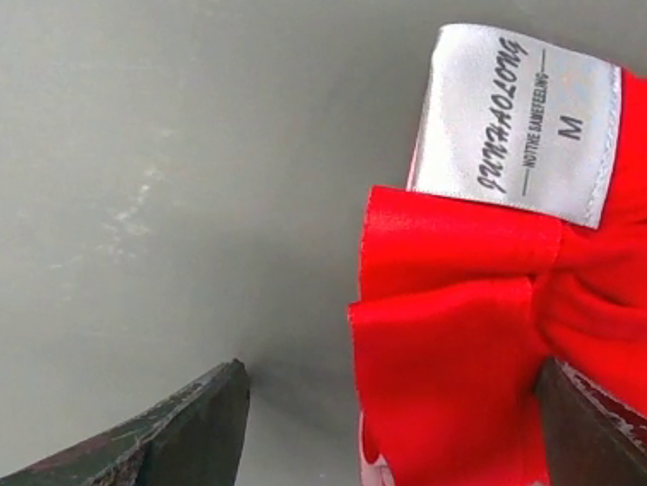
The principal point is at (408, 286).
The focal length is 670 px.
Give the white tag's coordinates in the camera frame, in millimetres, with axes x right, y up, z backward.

[20, 28, -122]

